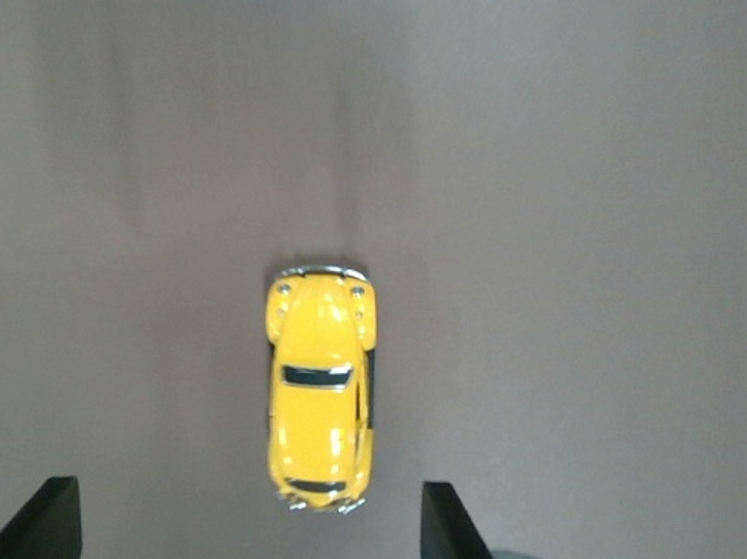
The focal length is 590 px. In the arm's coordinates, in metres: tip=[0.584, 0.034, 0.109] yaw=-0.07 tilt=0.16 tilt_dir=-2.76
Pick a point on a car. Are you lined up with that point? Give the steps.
Car: at (322, 387)
Spot straight below the gripper: (293, 392)
Gap right in the image ≈ 0.011 m
Gap up in the image ≈ 0.002 m
Image right, in the arm's axes = (cos(yaw), sin(yaw)) = (cos(-0.07), sin(-0.07)) = (0.998, -0.070)
Image up, in the arm's axes = (-sin(yaw), cos(yaw)) = (0.070, 0.998)
Move = gap right × image right + gap up × image up = 0.011 × (0.998, -0.070) + 0.002 × (0.070, 0.998) = (0.011, 0.001) m
Target = tip + move = (0.584, 0.034) + (0.011, 0.001) = (0.595, 0.035) m
Length of the move = √(0.011² + 0.001²) = 0.011 m
Lined up (within 0.02 m)? 0.011 < 0.02, so yes
